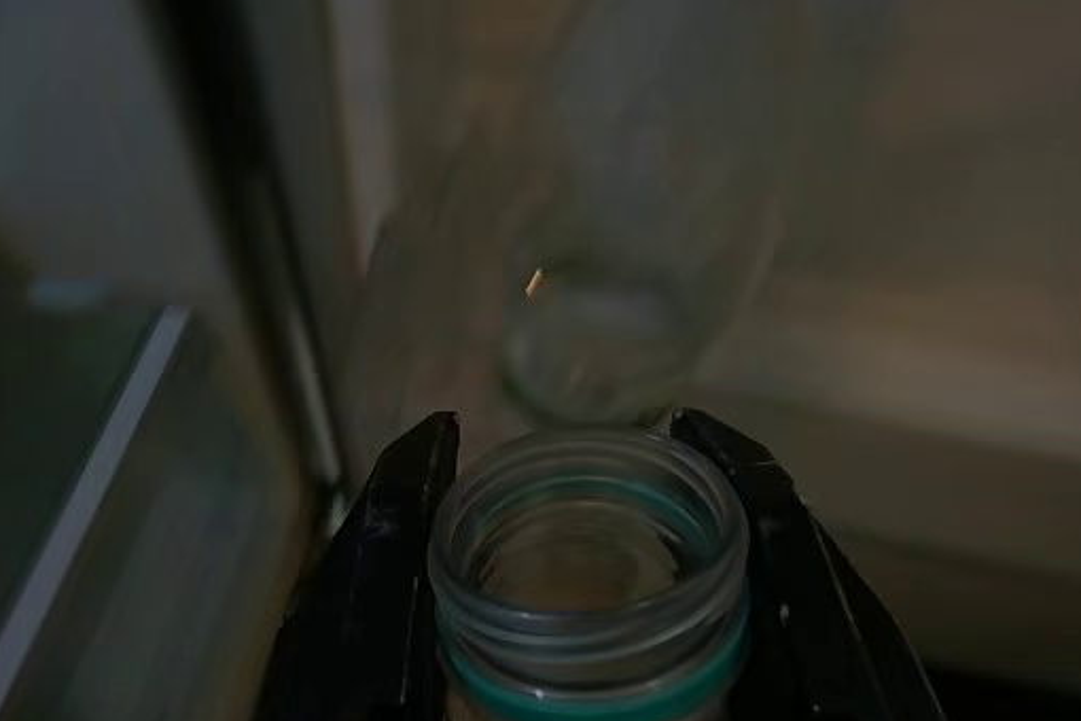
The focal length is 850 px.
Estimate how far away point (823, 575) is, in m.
0.073
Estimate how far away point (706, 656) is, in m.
0.070
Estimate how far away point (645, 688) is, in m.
0.069
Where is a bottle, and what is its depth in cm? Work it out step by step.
Location: (622, 677)
Edge pixels: (439, 639), (747, 639)
Size in the image = 747 - 439 = 308 px
True size: about 2.6 cm
Depth = focal length * true size / size in the image = 850 * 2.6 / 308 = 7.2 cm
